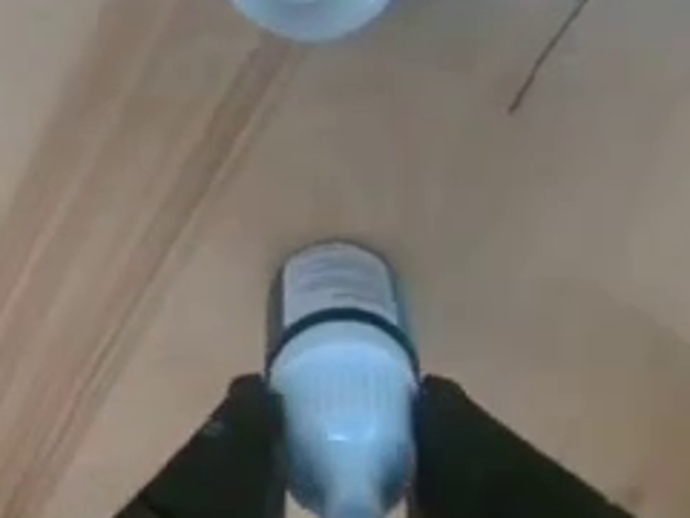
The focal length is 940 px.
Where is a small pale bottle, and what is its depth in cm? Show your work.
Position in the image: (340, 384)
Opposite edges: (282, 404), (418, 376)
Apparent size = sqrt((418 - 282)^2 + (404 - 376)^2) = 139 px
True size: about 1.6 cm
Distance from the camera = focal length * true size / apparent size = 940 * 1.6 / 139 = 10.8 cm
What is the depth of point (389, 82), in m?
0.119
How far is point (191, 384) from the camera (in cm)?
14.1
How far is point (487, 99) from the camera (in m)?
0.119
